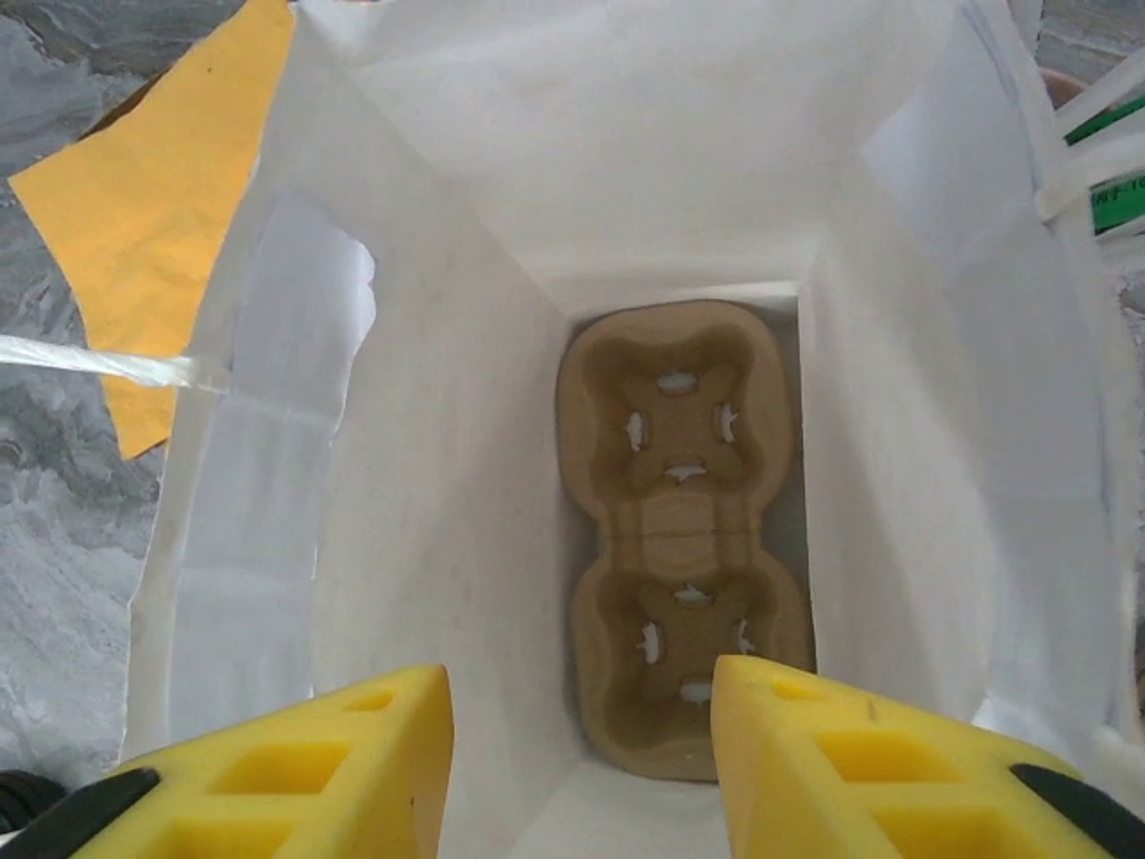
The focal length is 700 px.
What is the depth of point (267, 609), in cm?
14.2
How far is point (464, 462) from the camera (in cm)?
23.4
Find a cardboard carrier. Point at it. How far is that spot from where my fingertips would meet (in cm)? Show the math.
Where the fingertips would meet: at (582, 695), depth ≈ 9.3 cm
Cardboard carrier: at (680, 555), depth ≈ 32.6 cm
Forward = object depth − fingertip depth = 32.6 − 9.3 = 23.3 cm
Right of the fingertips ≈ 4.8 cm
Down from the fingertips ≈ 2.3 cm
Straight-line distance = √(forward² + right² + down²) = √(23.3² + 4.8² + 2.3²) = 23.9 cm
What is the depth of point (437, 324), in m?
0.209
